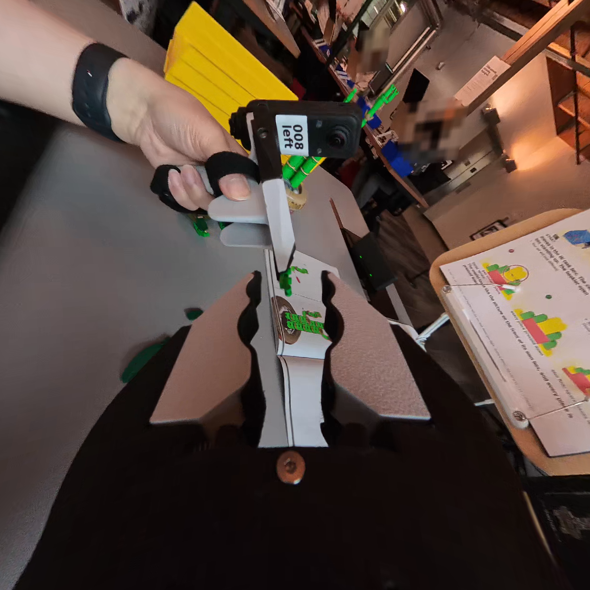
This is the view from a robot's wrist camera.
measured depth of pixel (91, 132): 27.7 cm.
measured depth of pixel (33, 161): 21.1 cm.
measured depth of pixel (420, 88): 195.6 cm.
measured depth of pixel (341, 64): 337.0 cm.
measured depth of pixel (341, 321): 9.6 cm.
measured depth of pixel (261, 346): 28.3 cm.
